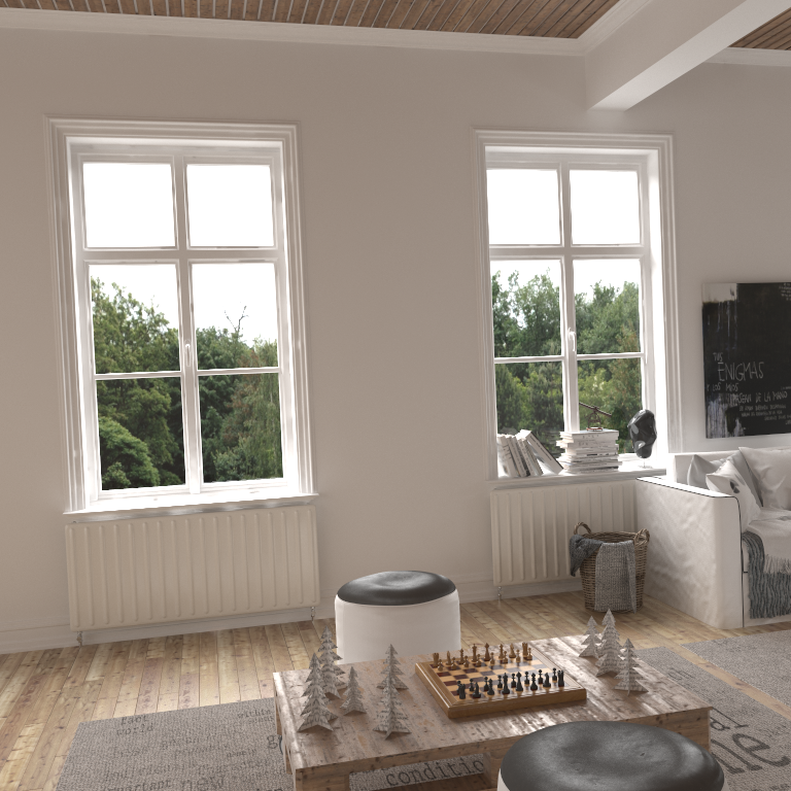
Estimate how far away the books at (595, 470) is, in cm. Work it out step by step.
Edge pixels: (565, 471), (618, 469)
True size: about 30.3 cm
Apparent size = sqrt((618 - 565)^2 + (471 - 469)^2) = 53 px
Focal length: about 910 px
Distance = focal length * true size / apparent size = 910 * 30.3 / 53 = 520.2 cm
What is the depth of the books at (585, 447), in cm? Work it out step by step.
Edge pixels: (559, 447), (618, 447)
True size: about 34.2 cm
Apparent size = 618 - 559 = 59 px
Distance = focal length * true size / apparent size = 910 * 34.2 / 59 = 527.5 cm
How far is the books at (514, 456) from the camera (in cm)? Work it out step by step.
Edge pixels: (507, 435), (524, 477)
True size: about 25.3 cm
Apparent size = sqrt((524 - 507)^2 + (477 - 435)^2) = 45 px
Distance = focal length * true size / apparent size = 910 * 25.3 / 45 = 511.6 cm
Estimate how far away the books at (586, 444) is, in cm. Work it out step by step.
Edge pixels: (556, 444), (616, 444)
True size: about 35.0 cm
Apparent size = 616 - 556 = 60 px
Distance = focal length * true size / apparent size = 910 * 35.0 / 60 = 530.8 cm
